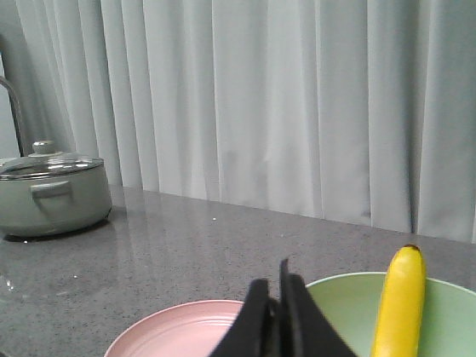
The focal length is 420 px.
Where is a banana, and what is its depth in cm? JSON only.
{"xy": [394, 348], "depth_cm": 37.0}
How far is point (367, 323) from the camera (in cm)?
43.4
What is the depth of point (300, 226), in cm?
90.7
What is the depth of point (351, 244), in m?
0.787
